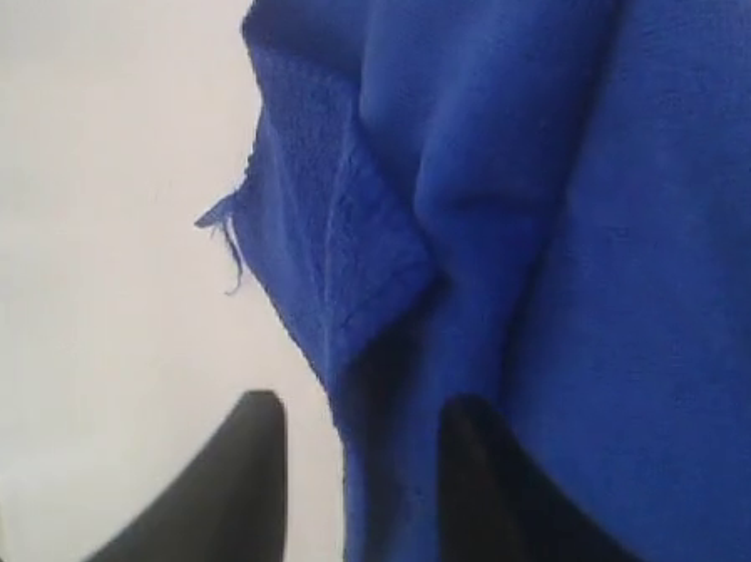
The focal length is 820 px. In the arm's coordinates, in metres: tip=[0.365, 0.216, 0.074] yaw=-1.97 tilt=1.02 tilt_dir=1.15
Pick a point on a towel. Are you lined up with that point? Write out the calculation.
Towel: pixel (577, 208)
Going straight down, the gripper lands at: (608, 371)
Error right in the image ≈ -0.011 m
Error up in the image ≈ 0.027 m
Image right, in the arm's axes = (cos(yaw), sin(yaw)) = (cos(-1.97), sin(-1.97)) = (-0.389, -0.921)
Image up, in the arm's axes = (-sin(yaw), cos(yaw)) = (0.921, -0.389)
Move = error right × image right + error up × image up = -0.011 × (-0.389, -0.921) + 0.027 × (0.921, -0.389) = (0.029, 0.000) m
Goal = tip + move = (0.365, 0.216) + (0.029, 0.000) = (0.394, 0.216) m
Length of the move = √(0.029² + 0.000²) = 0.029 m
Lined up (within 0.02 m)? 0.029 ≥ 0.02, so no
